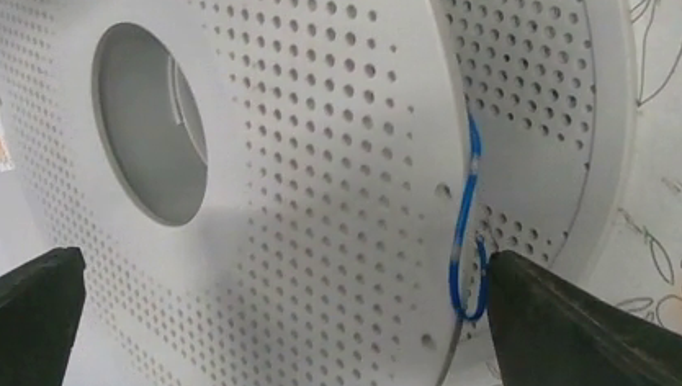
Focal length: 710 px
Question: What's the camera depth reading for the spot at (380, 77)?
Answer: 11.7 cm

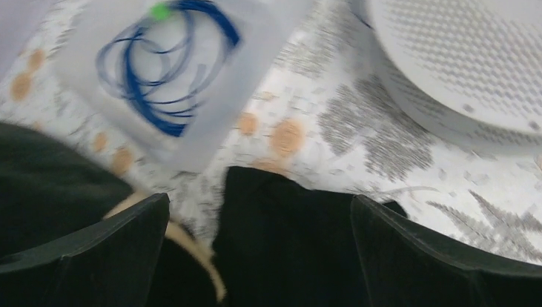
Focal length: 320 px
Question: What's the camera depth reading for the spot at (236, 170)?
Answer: 26.6 cm

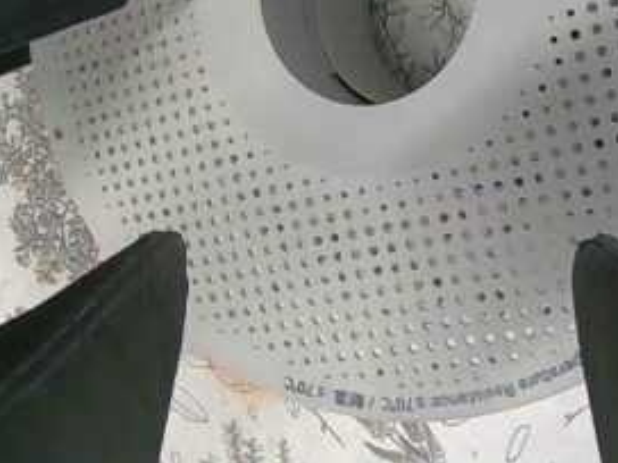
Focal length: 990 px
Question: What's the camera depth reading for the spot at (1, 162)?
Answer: 37.0 cm

